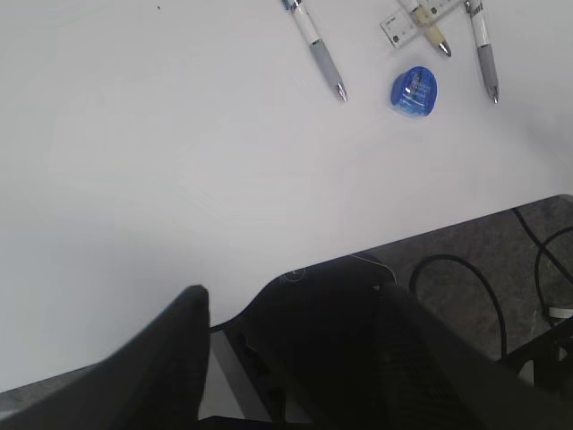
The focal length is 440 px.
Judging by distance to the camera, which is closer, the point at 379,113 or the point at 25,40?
the point at 25,40

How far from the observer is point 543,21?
0.453 m

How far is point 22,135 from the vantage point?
31.2 cm

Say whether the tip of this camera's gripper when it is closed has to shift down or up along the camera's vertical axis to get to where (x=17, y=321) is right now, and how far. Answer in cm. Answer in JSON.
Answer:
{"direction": "down", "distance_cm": 5.2}

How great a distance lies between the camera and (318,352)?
0.698 meters

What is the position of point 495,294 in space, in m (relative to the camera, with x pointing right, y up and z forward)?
(0.649, -0.292, 1.384)

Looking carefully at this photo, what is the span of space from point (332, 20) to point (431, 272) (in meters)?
1.081

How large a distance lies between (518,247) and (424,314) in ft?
4.891

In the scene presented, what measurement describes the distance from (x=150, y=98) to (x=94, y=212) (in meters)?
0.095

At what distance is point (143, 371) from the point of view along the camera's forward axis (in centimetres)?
7.8

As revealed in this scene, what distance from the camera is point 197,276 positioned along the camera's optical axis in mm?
345

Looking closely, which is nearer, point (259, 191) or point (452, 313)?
point (259, 191)

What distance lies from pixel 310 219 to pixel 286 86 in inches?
4.49

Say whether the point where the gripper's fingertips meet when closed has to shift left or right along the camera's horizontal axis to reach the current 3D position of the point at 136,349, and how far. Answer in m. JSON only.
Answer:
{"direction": "left", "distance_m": 0.031}

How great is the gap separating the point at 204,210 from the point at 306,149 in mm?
100

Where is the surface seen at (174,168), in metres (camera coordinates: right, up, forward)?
(-0.088, 0.025, 0.341)

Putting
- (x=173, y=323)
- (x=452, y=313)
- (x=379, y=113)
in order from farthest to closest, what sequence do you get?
1. (x=452, y=313)
2. (x=379, y=113)
3. (x=173, y=323)

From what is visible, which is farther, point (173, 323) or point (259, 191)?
point (259, 191)

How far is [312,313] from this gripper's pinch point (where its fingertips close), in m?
0.694

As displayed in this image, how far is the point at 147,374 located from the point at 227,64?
1.029 feet

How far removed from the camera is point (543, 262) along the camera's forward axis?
1.434m

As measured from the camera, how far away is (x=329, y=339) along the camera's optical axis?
2.367 feet

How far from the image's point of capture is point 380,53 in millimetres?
396

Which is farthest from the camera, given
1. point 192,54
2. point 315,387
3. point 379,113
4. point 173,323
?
point 315,387

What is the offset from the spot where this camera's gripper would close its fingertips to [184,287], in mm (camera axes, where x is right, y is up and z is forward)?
(-81, -35, 221)

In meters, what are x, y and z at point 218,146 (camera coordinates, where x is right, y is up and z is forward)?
(-0.055, 0.043, 0.352)

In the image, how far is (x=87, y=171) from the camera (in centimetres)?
32.3
